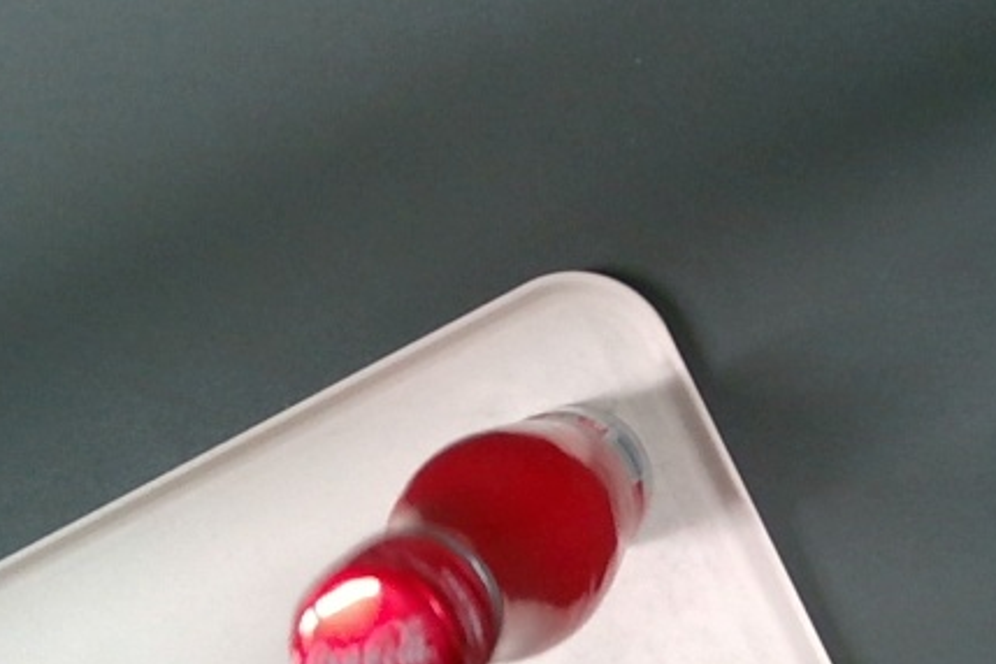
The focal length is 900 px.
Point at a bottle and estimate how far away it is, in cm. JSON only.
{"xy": [493, 569], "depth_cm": 14.5}
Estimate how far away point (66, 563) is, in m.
0.325
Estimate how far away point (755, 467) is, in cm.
29.9
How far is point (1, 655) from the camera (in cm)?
33.1
